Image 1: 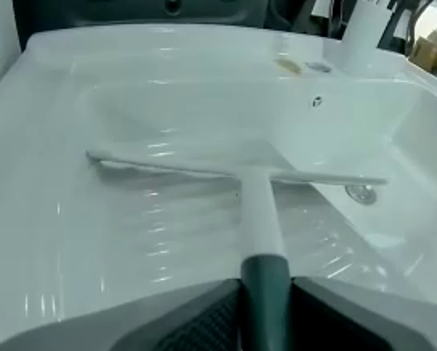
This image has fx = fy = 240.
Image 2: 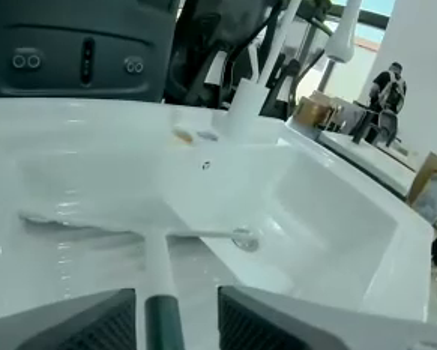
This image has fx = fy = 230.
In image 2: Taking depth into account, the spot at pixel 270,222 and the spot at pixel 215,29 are 817 millimetres apart.
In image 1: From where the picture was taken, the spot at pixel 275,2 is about 766 millimetres away.
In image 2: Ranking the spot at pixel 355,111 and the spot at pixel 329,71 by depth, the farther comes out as the spot at pixel 329,71.
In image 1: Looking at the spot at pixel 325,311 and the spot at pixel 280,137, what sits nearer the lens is the spot at pixel 325,311.
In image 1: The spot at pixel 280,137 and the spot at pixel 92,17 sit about 339 millimetres from each other.
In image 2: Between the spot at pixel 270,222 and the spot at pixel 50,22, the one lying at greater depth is the spot at pixel 270,222.
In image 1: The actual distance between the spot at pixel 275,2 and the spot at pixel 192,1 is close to 591 millimetres.
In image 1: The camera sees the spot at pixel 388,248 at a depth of 297 millimetres.
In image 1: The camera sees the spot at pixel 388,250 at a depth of 296 millimetres.
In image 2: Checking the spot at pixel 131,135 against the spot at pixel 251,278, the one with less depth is the spot at pixel 131,135.
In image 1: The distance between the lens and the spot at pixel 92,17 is 312 millimetres.
